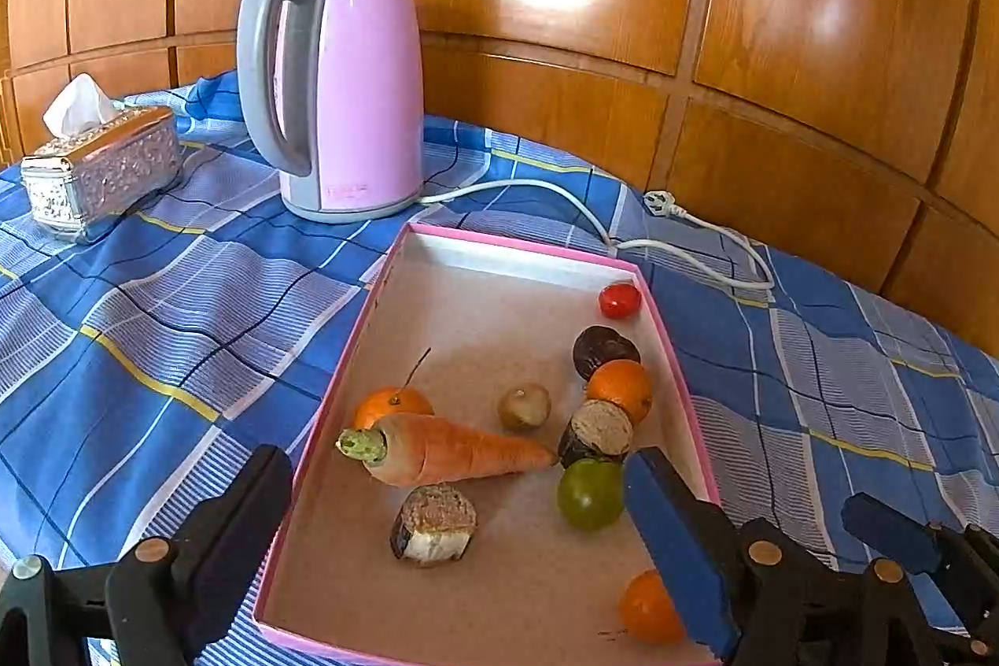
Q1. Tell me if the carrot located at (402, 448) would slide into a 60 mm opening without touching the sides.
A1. yes

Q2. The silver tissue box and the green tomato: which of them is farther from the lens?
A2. The silver tissue box, by depth.

